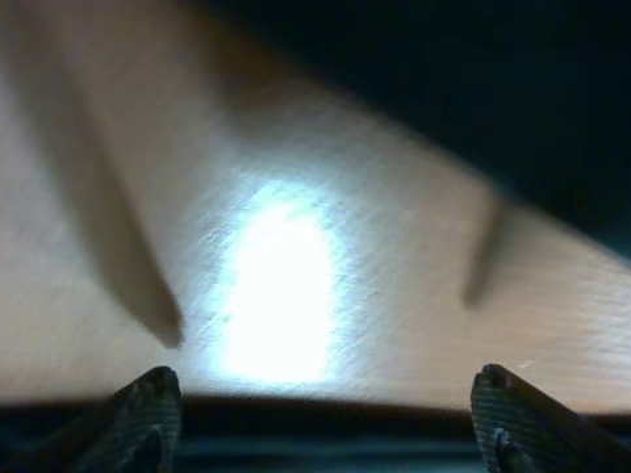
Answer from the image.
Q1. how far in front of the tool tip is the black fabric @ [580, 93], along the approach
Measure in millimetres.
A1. Around 10 millimeters.

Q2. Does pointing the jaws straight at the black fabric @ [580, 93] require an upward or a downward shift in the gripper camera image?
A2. Up.

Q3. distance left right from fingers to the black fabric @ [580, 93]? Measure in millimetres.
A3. 47 millimeters to the right.

